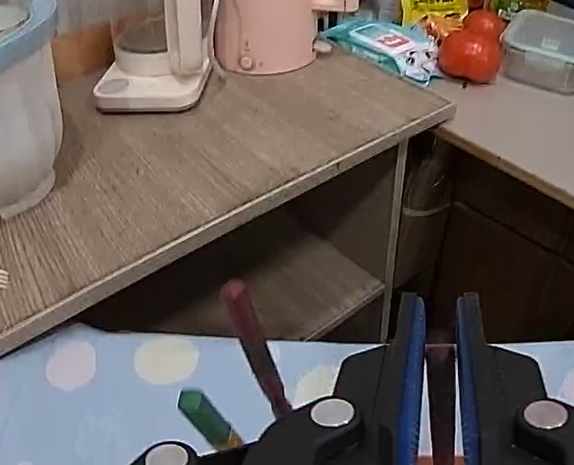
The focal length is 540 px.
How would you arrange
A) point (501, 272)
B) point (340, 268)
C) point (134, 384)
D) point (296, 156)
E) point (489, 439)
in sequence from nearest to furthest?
point (489, 439)
point (134, 384)
point (296, 156)
point (501, 272)
point (340, 268)

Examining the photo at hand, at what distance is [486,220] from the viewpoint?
82.7 centimetres

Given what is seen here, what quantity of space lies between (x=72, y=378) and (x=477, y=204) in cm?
66.2

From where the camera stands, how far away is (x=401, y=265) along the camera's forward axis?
3.103 feet

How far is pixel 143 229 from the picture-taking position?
0.49 metres

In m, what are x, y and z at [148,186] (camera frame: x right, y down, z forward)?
(-0.141, -0.042, 0.534)

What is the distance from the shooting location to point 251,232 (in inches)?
39.00

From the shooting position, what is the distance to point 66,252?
46.7cm

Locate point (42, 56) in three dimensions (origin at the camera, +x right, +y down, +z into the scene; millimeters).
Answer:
(-229, -145, 436)

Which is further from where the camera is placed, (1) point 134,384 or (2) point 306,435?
(1) point 134,384

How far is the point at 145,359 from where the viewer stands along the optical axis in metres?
0.43

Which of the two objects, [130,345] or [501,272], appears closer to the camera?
[130,345]

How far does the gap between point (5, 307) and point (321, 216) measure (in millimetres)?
616

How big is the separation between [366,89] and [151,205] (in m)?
0.32

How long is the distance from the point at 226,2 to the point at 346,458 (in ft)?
2.21

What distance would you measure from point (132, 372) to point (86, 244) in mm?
126

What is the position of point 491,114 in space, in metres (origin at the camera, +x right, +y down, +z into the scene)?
(0.271, -0.158, 0.674)

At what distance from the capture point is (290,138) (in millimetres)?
590

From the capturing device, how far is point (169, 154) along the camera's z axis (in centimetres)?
57.5

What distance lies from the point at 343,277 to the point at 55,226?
0.53 meters

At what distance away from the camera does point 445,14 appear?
31.23 inches

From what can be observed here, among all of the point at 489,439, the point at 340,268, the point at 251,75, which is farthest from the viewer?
the point at 340,268

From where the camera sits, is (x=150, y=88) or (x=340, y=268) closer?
(x=150, y=88)
